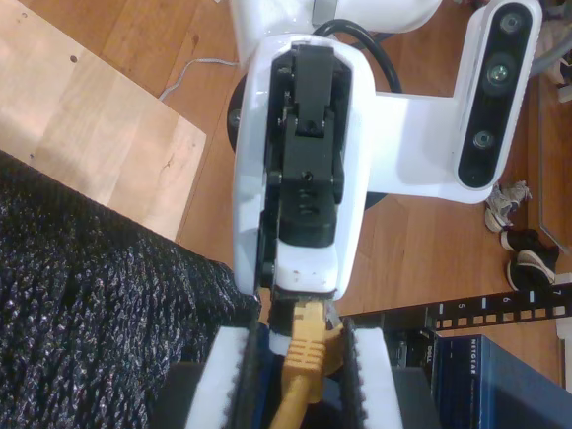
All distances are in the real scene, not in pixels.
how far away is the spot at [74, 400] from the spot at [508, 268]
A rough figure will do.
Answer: Approx. 131 inches.
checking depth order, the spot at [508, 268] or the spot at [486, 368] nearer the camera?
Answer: The spot at [486, 368].
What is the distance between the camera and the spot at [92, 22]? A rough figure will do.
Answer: Approx. 74 inches.
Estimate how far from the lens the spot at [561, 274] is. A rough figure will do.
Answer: Approx. 156 inches.
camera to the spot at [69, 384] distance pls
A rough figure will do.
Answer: Approx. 19 inches.
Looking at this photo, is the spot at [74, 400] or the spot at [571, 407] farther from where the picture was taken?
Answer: The spot at [571, 407].
